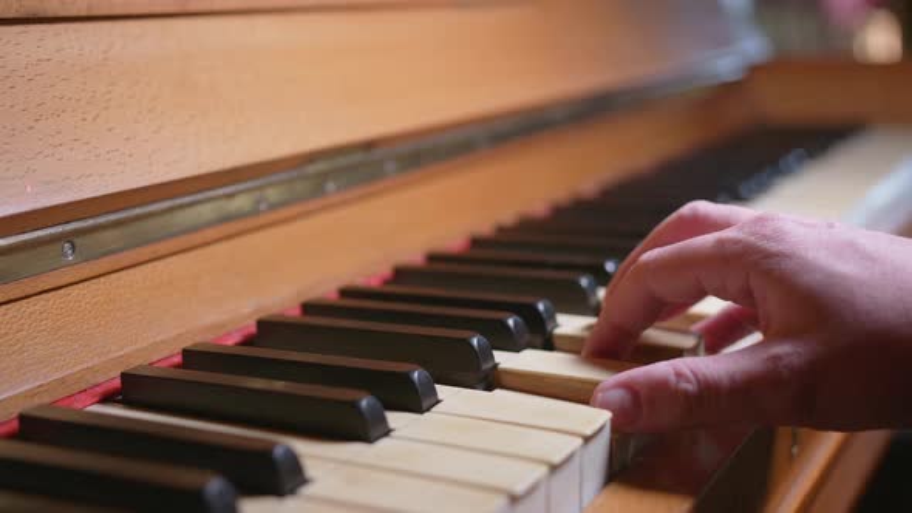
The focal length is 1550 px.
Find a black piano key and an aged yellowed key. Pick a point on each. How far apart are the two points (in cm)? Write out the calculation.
Black piano key: at (167, 447), depth ≈ 41.3 cm
Aged yellowed key: at (541, 421), depth ≈ 43.8 cm
Offset in the image plane ≈ 10.1 cm
Depth offset = 43.8 − 41.3 = 2.5 cm
Straight-line distance = √(offset in the image plane² + depth offset²) = √(10.1² + 2.5²) = 10.4 cm
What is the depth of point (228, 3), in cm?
54.9
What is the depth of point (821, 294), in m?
0.45
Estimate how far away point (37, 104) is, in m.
0.46
